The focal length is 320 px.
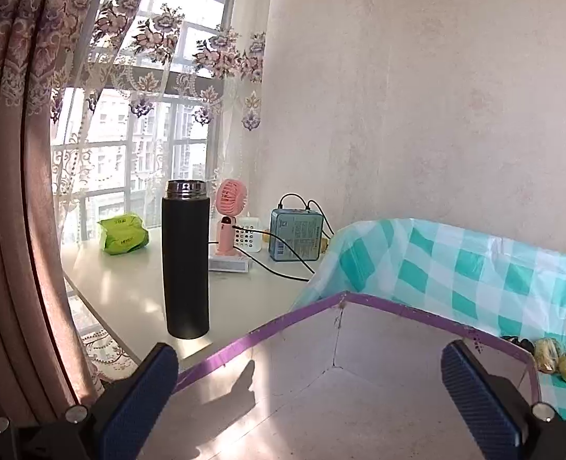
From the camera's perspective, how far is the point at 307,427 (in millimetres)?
305

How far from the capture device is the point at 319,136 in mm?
959

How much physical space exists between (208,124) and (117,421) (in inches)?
42.54

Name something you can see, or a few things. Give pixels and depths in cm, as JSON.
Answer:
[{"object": "pink fan", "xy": [231, 204], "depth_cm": 76.8}, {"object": "white desk", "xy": [124, 283], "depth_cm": 59.4}, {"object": "green packet", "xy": [122, 234], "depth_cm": 76.6}, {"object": "box", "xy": [260, 335], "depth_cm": 29.7}, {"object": "black flask", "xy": [185, 259], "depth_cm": 41.1}]

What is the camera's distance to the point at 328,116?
3.061 ft

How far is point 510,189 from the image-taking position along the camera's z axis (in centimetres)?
81.9

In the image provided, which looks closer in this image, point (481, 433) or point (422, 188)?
point (481, 433)

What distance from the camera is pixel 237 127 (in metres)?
1.097

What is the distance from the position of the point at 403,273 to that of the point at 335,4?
871 millimetres

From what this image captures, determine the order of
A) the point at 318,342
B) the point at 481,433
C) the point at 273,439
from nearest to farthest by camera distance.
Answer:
the point at 481,433 < the point at 273,439 < the point at 318,342

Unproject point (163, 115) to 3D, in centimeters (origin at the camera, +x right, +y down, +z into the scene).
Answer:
(-37.8, -36.1, 91.8)

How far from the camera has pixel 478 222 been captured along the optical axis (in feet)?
2.967

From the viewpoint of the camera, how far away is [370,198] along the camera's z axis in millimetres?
1085

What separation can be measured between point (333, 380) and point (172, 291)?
0.247m

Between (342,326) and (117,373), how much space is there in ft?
3.019

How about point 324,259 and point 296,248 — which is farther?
point 296,248

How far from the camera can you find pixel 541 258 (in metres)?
0.497

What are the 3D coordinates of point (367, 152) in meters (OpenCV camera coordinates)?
(0.272, -0.255, 1.004)
